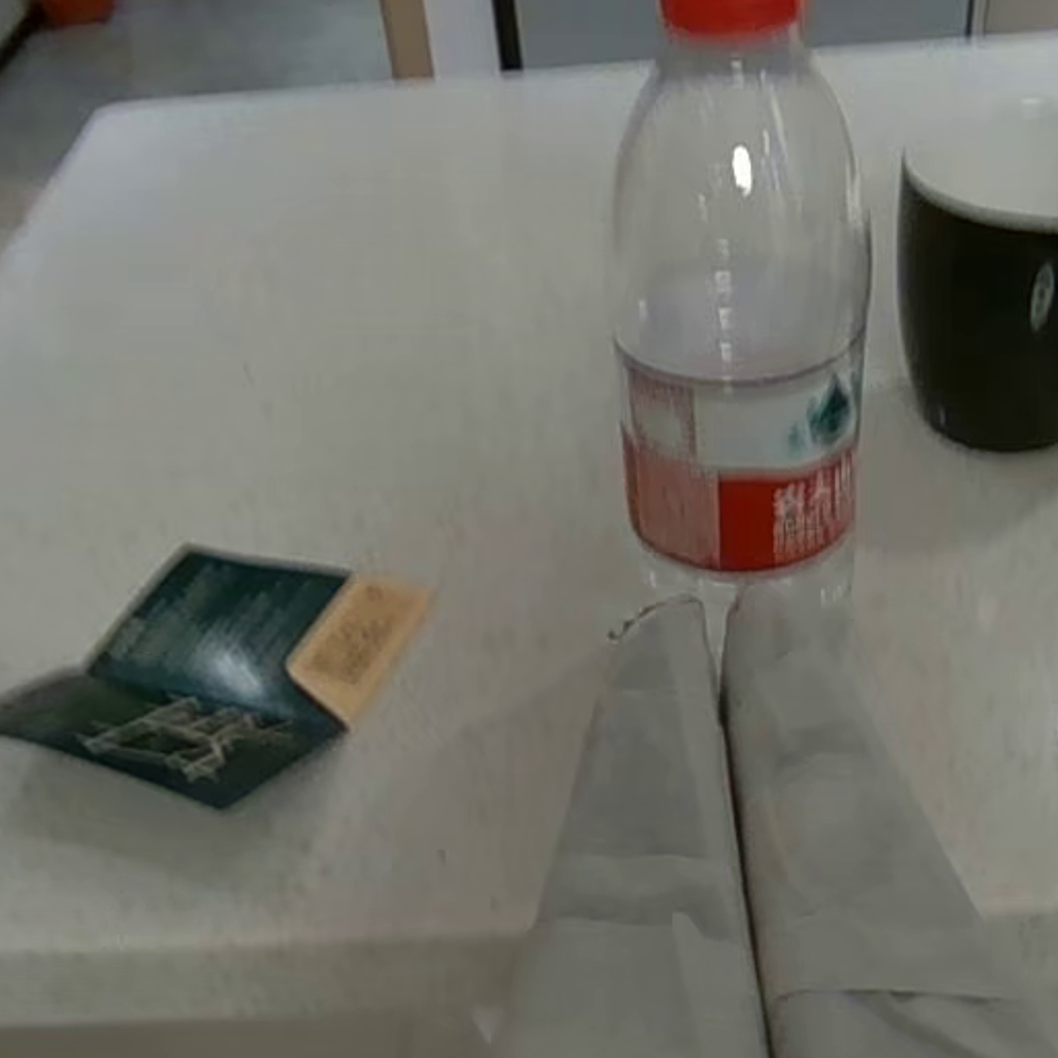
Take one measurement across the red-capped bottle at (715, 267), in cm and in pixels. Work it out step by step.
Real size ~ 6.3 cm
Endpoints: (607, 267), (871, 267)
Apparent size = 871 - 607 = 264 px
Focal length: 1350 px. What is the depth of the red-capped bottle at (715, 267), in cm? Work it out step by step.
Depth = focal length * real size / apparent size = 1350 * 6.3 / 264 = 32.2 cm
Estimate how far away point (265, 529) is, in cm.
48.8
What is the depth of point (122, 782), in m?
0.41
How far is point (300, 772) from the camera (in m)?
0.40
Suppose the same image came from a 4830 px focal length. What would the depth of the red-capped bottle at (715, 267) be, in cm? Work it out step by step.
Depth = focal length * real size / apparent size = 4830 * 6.3 / 264 = 115.3 cm
